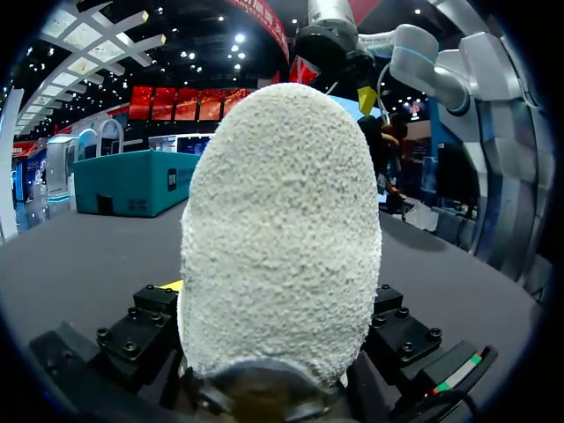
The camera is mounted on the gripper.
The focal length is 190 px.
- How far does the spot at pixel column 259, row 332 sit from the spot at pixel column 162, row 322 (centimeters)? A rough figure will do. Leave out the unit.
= 4
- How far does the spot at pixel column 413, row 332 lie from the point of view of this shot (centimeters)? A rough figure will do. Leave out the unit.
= 4
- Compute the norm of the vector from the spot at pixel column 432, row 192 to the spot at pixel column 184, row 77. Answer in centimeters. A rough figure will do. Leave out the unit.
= 657
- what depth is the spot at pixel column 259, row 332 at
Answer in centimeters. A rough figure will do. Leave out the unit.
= 4
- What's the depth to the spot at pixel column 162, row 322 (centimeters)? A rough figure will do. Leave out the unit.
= 5
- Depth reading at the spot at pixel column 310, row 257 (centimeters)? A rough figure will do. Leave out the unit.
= 4
